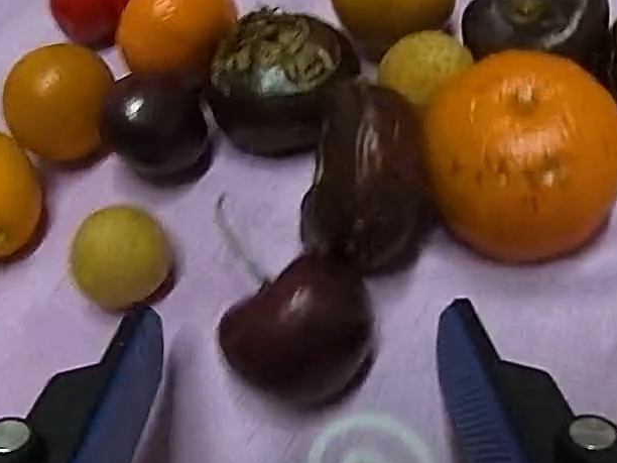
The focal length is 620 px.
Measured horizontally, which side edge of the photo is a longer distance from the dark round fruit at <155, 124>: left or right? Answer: Right
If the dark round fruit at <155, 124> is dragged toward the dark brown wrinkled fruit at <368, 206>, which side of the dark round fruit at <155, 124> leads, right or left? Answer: Right
